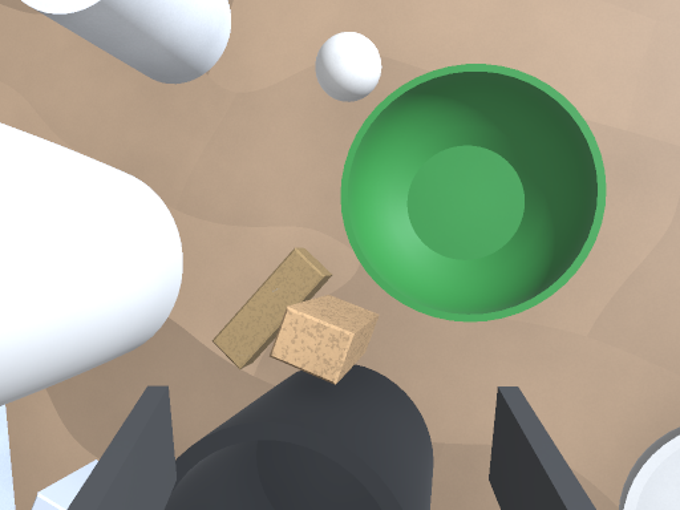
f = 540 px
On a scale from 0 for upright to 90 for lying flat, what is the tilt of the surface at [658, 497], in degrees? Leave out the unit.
90
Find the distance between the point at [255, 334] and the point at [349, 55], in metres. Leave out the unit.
0.110
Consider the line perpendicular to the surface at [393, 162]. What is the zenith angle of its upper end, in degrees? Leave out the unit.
45
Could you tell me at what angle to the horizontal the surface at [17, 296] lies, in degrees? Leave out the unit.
88
